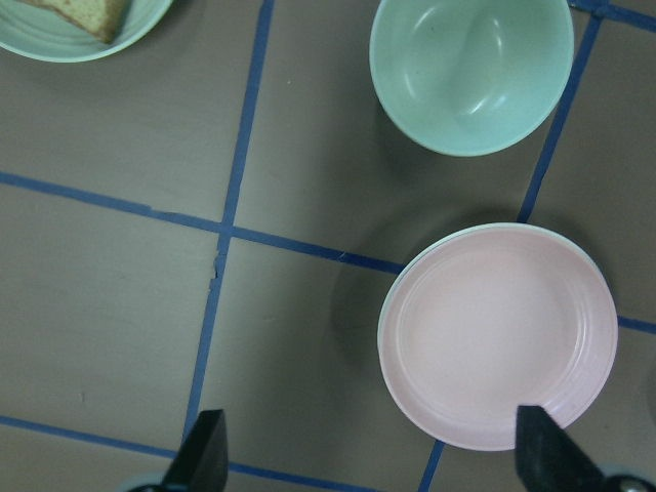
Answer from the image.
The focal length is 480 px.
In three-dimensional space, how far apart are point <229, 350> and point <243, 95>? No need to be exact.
Approx. 0.22 m

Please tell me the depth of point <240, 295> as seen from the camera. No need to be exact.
Approx. 0.42 m

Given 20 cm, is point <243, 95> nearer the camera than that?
Nope

